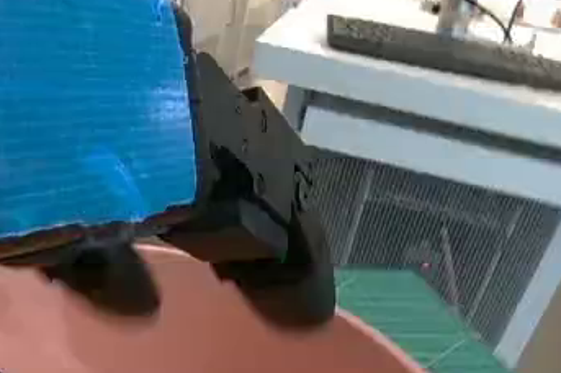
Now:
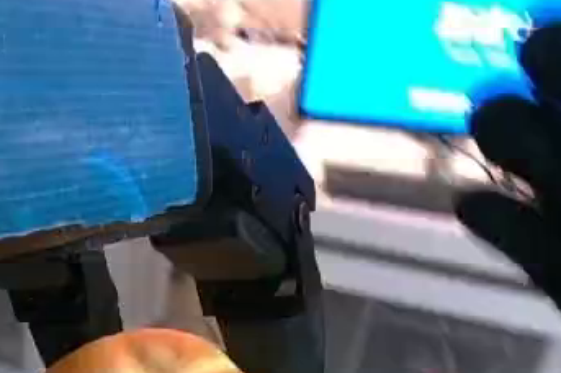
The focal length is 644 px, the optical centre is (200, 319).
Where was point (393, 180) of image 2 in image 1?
[402, 37]
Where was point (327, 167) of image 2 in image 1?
[331, 21]
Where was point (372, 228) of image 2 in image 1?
[378, 83]
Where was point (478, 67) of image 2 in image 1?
out of view
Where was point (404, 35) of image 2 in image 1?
out of view
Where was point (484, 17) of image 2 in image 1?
out of view
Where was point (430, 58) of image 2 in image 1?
out of view
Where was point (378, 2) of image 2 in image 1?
out of view
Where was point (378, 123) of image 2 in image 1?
out of view
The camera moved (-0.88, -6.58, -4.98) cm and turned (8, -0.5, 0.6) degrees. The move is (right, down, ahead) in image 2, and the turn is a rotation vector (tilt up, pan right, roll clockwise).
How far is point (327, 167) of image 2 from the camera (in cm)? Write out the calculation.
Match in image 1: (331, 21)
Lens distortion: small
With the camera's turn undone = (331, 21) rotated by (-8, 0.5, -0.6) degrees = (327, 122)
Parallax in y = 122 − 167 = -45 px
Pixels from centre = 122 − 319 = -197 px
Depth = (focal length × move down − pixels from centre × move ahead) ÷ parallax = (644 × (-6.58) − (-197) × (-4.98)) ÷ (-45) = (-4237.52 − 981.06) ÷ (-45) = -5218.58 ÷ (-45) = 116.0 cm
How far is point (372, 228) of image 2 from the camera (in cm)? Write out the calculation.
Match in image 1: (378, 83)
Lens distortion: small
With the camera's turn undone = (378, 83) rotated by (-8, 0.5, -0.6) degrees = (375, 178)
Parallax in y = 178 − 228 = -50 px
Pixels from centre = 178 − 319 = -141 px
Depth = (focal length × move down − pixels from centre × move ahead) ÷ parallax = (644 × (-6.58) − (-141) × (-4.98)) ÷ (-50) = (-4237.52 − 702.18) ÷ (-50) = -4939.7 ÷ (-50) = 98.8 cm
